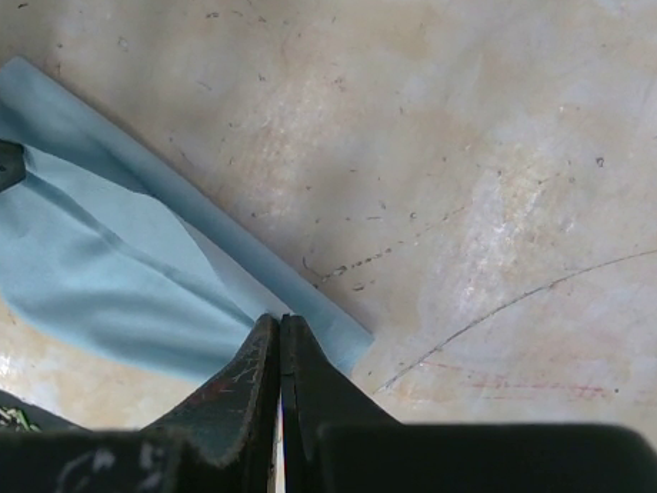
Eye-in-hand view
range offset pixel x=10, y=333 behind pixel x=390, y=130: 1.1 in
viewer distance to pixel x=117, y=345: 7.3 in
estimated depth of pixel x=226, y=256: 6.8 in
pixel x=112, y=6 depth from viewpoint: 6.3 in
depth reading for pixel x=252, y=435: 2.9 in
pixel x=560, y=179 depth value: 6.4 in
